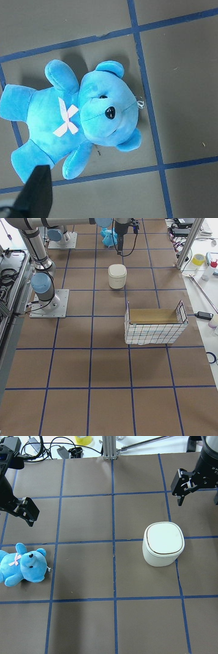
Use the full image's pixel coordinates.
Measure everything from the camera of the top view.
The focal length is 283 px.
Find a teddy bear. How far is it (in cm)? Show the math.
Pixel: (75, 121)
Edges: (45, 66), (88, 158)
Apparent size = sqrt((88 - 45)^2 + (158 - 66)^2) = 102 px
Actual size: about 15.3 cm
Depth = focal length * actual size / apparent size = 283 * 15.3 / 102 = 42.5 cm
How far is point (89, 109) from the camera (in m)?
0.395
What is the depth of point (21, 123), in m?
0.489
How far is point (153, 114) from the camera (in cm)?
46.3
